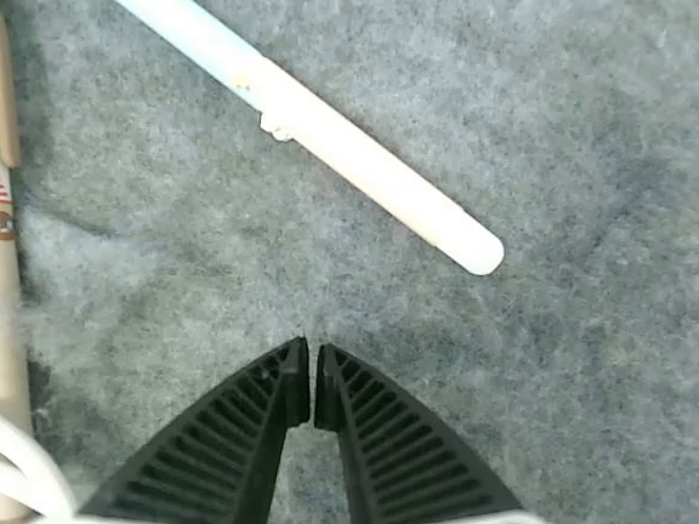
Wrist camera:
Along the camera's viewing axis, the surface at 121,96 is 0.146 m out.
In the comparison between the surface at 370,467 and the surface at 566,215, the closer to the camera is the surface at 370,467.
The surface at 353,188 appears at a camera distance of 0.146 m.
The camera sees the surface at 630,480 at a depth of 0.140 m.
